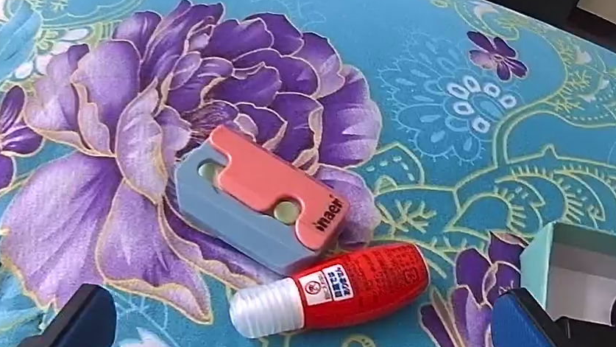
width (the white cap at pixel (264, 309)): 2.6 cm
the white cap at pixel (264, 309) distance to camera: 15.4 cm
